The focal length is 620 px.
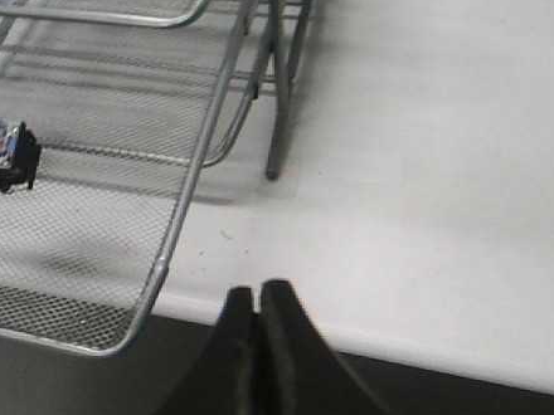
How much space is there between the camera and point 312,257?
17.09 inches

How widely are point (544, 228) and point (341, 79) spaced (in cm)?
19.6

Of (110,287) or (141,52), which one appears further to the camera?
(141,52)

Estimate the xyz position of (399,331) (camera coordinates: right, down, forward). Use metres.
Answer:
(0.077, 0.078, 0.402)

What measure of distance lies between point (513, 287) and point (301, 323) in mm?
349

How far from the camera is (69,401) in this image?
115.7 centimetres

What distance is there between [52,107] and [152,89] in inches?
3.47

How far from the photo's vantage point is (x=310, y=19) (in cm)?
56.4

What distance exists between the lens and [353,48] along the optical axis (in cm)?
54.0

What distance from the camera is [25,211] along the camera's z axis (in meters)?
0.47

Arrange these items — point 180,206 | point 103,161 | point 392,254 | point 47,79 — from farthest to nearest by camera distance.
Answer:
point 47,79
point 103,161
point 392,254
point 180,206

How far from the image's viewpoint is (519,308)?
15.92 inches

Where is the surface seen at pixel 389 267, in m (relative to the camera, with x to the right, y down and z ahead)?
(0.076, 0.040, 0.426)

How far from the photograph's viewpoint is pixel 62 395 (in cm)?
116.5

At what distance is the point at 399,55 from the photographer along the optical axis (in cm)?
53.1

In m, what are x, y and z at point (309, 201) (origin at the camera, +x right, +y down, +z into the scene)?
(0.024, -0.004, 0.458)

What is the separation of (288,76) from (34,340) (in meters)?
0.29

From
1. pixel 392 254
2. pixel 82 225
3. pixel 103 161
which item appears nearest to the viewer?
pixel 392 254

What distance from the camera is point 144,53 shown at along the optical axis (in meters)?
0.55

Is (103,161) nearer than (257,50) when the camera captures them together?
No

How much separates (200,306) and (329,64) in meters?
0.24

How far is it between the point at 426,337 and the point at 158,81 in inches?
12.03

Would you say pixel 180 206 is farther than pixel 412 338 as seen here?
No
